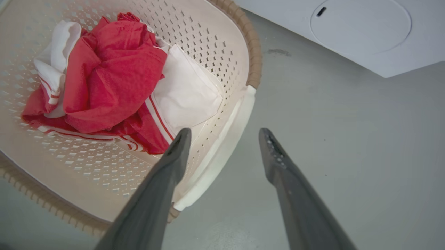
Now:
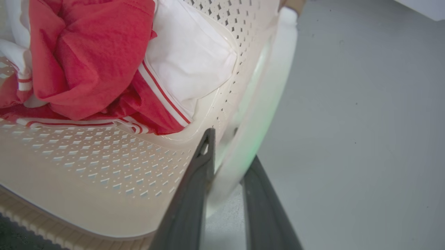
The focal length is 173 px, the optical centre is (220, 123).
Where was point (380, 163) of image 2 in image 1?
[339, 187]
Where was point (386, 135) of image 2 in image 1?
[343, 163]
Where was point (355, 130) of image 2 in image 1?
[317, 157]
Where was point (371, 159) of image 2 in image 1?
[332, 183]
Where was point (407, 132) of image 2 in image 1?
[360, 160]
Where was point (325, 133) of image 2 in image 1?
[293, 159]
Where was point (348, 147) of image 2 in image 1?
[312, 172]
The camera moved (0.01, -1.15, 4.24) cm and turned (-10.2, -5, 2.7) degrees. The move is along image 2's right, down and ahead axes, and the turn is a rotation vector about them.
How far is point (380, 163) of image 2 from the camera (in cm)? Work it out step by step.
Match in image 1: (339, 187)
Lens distortion: too large to triangulate
Estimated depth ≈ 25.0 cm
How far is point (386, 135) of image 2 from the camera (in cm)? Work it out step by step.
Match in image 1: (343, 163)
Lens distortion: too large to triangulate
Estimated depth ≈ 24.6 cm
